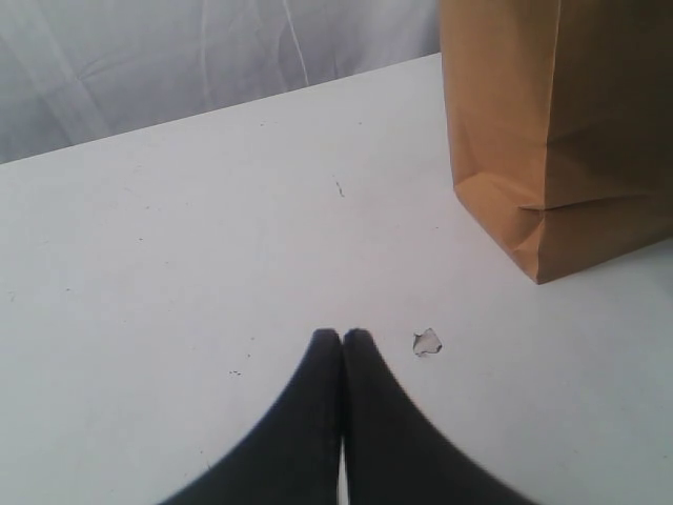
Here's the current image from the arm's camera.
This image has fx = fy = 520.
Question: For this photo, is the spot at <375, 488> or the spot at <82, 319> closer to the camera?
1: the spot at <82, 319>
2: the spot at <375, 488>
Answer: 2

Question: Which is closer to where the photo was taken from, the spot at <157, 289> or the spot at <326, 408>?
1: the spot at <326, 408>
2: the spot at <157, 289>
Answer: 1

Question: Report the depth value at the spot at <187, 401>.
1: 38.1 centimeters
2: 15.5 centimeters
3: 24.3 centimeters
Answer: 1

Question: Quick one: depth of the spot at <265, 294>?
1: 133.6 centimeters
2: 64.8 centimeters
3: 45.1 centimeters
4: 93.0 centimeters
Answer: 3

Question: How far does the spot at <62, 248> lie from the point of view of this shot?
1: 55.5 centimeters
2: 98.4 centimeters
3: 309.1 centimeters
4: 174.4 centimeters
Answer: 1

